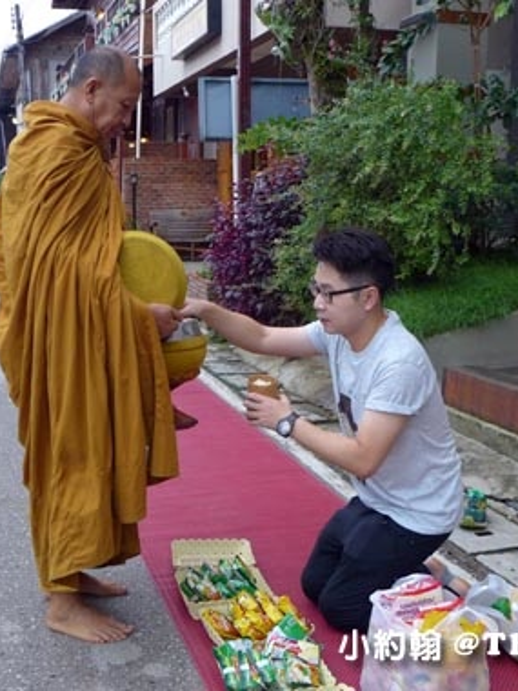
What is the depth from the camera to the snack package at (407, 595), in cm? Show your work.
Opposite edges: (374, 612), (434, 578)
True size across the view ≈ 19.1 cm
Apparent size = √((434 − 374)² + (612 − 578)²) = 69 px
Focal length ≈ 870 px
Distance from the camera = focal length × true size ÷ apparent size = 870 × 19.1 ÷ 69 = 240.8 cm
